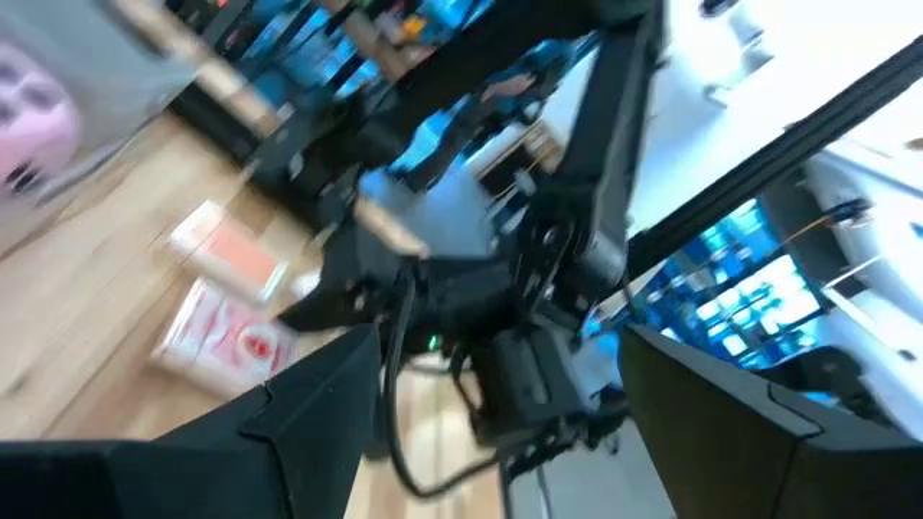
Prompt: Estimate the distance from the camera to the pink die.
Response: That's 251 mm.

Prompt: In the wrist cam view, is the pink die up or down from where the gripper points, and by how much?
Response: 42 mm up in the tool frame.

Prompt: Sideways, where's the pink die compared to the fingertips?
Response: 241 mm to the left, more or less.

